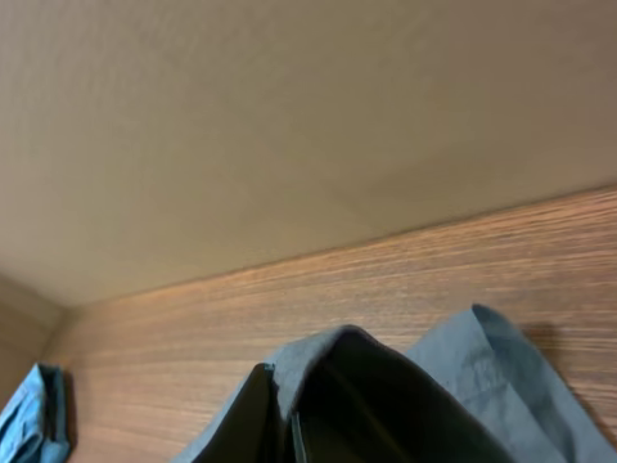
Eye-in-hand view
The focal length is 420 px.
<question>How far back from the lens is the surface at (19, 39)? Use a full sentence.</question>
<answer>Seen from the camera, the surface at (19, 39) lies at a depth of 8.8 in.</answer>
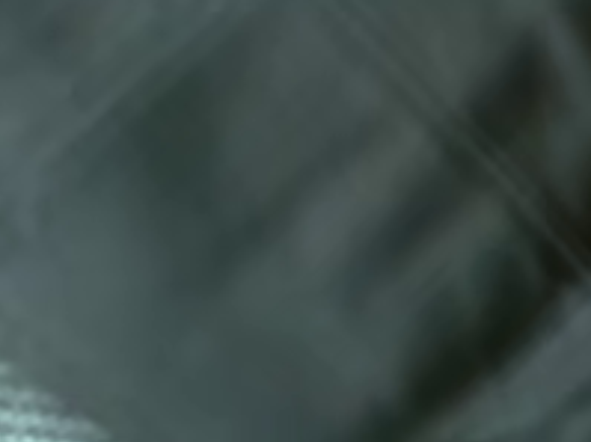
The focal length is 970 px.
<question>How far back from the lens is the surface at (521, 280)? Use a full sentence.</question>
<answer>Seen from the camera, the surface at (521, 280) lies at a depth of 3.7 in.</answer>
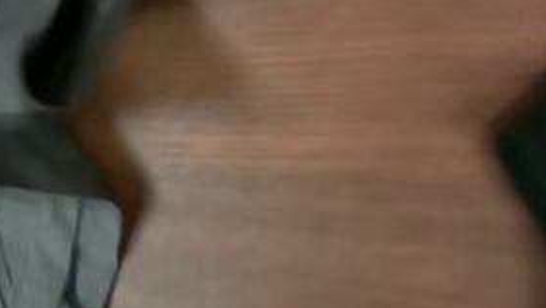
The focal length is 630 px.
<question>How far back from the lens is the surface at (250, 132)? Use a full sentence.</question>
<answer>Seen from the camera, the surface at (250, 132) lies at a depth of 8.1 in.</answer>
